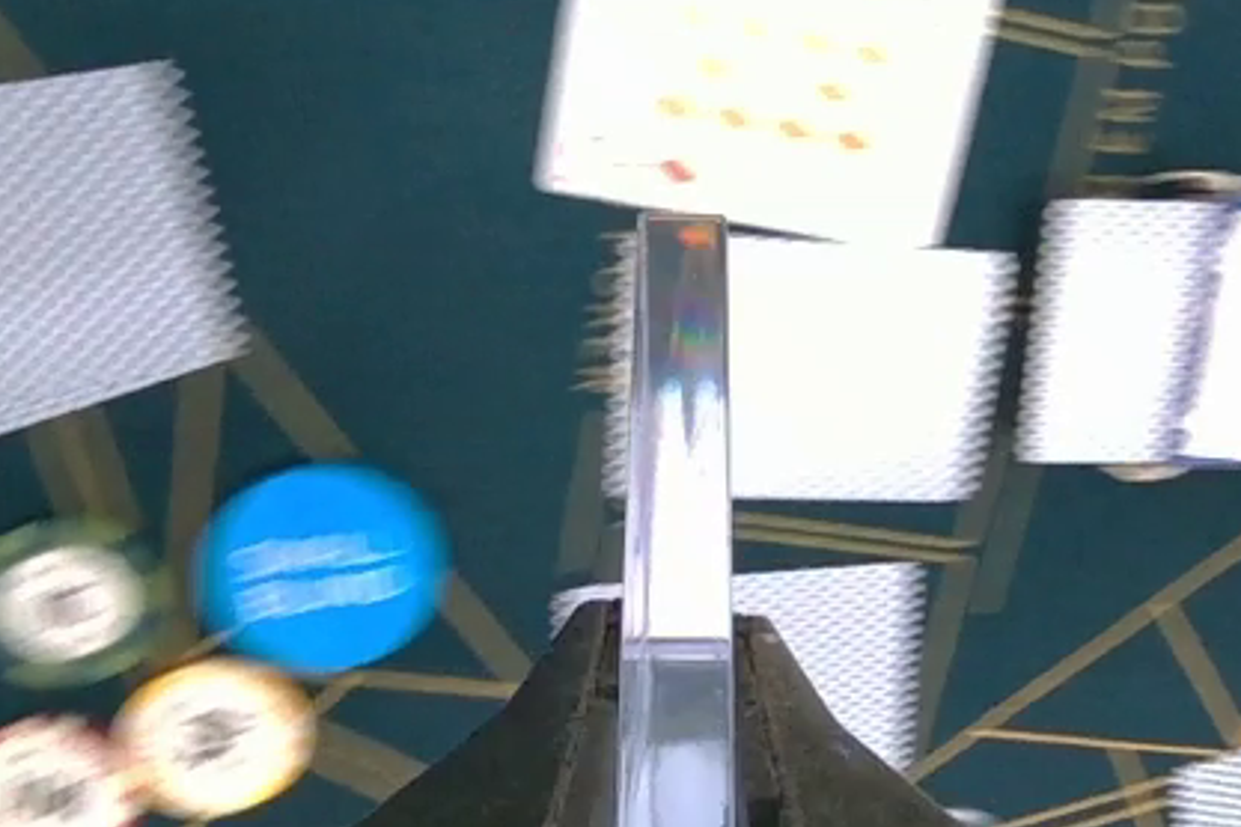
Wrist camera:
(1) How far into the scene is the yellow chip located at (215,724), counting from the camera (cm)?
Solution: 30.2 cm.
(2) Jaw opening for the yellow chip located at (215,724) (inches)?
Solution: 1.7 in.
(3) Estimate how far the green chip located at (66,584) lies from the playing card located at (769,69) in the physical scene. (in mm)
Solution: 192 mm.
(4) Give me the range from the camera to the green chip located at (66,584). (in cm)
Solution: 28.4 cm.
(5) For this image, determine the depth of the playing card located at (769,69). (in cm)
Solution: 28.0 cm.
